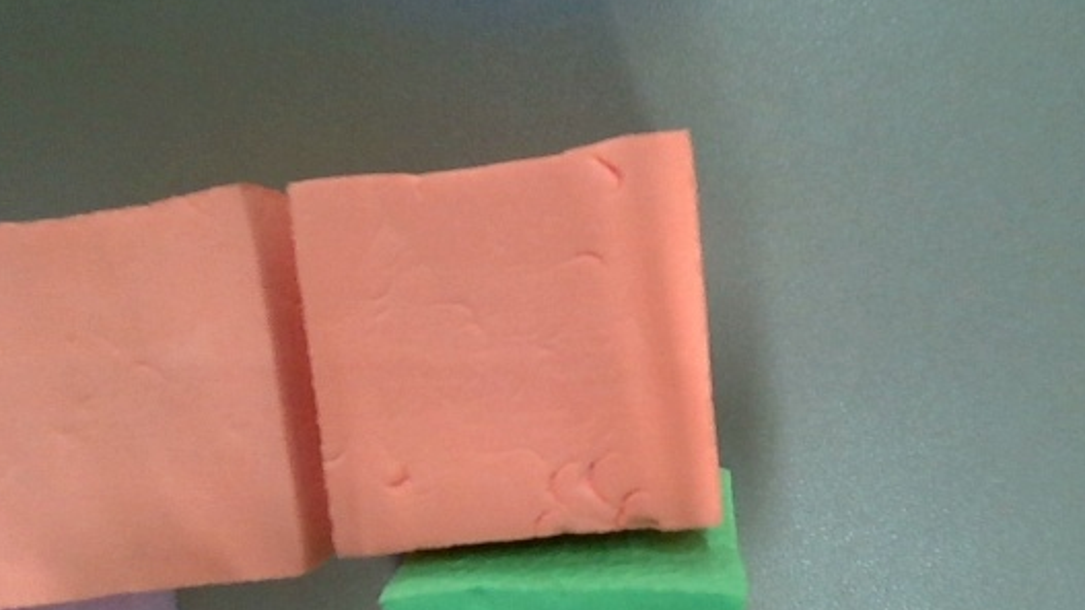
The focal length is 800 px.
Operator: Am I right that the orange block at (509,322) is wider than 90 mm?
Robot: nope
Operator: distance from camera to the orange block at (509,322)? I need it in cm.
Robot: 11.8
